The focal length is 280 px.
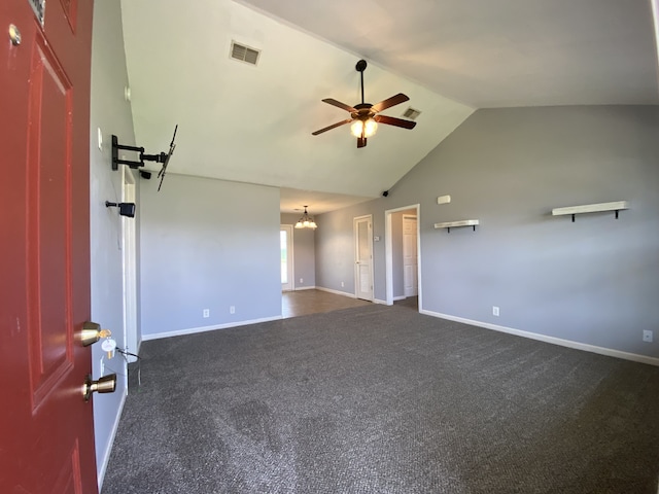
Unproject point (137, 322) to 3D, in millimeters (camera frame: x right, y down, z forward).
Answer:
(-2523, 995, 3701)

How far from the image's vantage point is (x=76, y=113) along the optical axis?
0.73m

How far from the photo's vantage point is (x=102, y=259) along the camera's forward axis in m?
1.79

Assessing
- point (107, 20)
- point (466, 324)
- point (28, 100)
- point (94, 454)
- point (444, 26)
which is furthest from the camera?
point (466, 324)

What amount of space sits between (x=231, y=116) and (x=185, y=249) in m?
2.11

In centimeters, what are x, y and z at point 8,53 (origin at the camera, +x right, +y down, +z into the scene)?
(-47, -28, 41)

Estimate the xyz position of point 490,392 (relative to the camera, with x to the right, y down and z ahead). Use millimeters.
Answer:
(1427, 1290, 2494)

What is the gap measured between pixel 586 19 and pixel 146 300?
5.47 m

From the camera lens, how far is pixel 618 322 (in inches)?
127

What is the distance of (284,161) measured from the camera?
4.61m

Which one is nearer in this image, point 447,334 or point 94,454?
point 94,454

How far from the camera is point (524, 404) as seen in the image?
90.2 inches

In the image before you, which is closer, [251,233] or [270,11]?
[270,11]

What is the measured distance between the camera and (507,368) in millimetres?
2967

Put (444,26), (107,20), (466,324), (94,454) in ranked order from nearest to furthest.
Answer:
(94,454)
(107,20)
(444,26)
(466,324)

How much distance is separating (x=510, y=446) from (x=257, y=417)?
1.76 meters

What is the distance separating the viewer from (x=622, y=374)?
2793 millimetres

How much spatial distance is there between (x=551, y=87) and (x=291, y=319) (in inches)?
193

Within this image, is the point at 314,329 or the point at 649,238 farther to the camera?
the point at 314,329

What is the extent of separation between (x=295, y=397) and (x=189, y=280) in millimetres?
2820

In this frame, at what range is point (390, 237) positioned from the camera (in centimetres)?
642

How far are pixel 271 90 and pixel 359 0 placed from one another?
1.46 metres

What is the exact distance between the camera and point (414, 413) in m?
2.20
